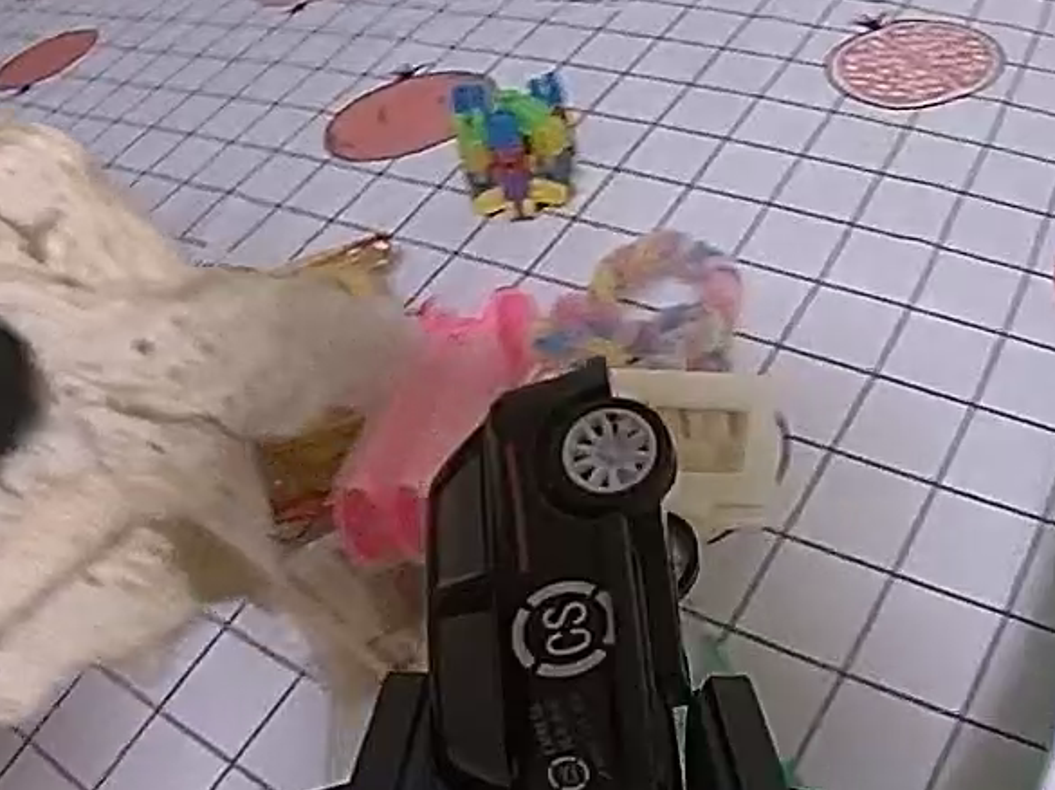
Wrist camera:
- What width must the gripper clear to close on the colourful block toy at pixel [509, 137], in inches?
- about 1.5 inches
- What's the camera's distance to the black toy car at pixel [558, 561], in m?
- about 0.109 meters
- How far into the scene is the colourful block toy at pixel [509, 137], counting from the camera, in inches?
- about 13.5 inches
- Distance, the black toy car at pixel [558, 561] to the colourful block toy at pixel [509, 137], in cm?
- about 25.5 centimeters
